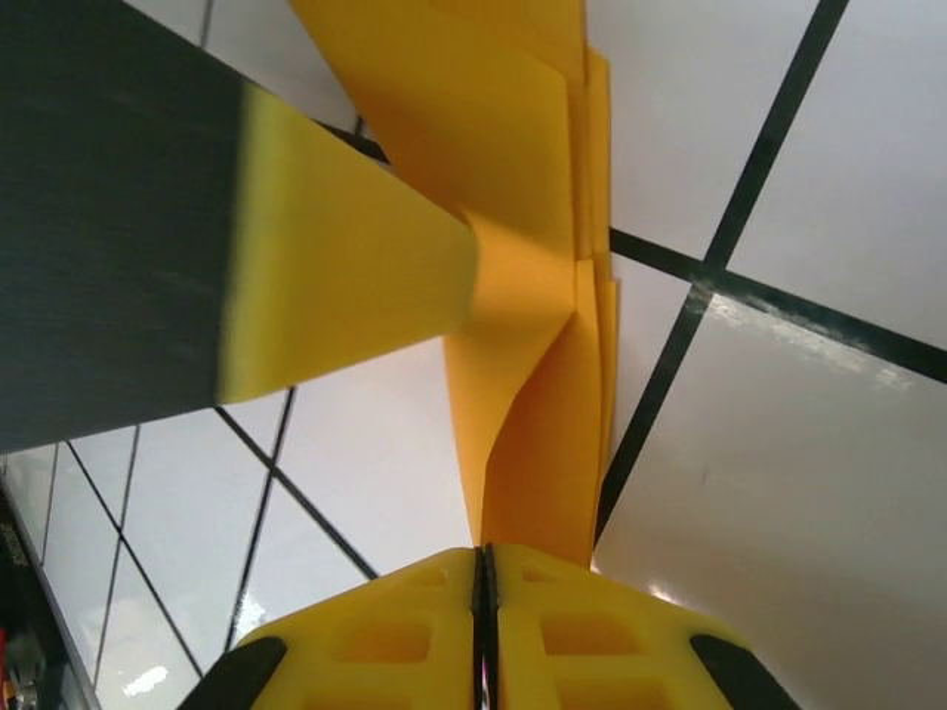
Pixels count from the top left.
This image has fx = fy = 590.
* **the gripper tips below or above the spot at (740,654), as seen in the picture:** above
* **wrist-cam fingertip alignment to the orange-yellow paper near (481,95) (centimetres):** 0.1 left, 6.8 up
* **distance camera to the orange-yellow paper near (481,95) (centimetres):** 11.5
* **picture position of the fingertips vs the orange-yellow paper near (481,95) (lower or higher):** lower
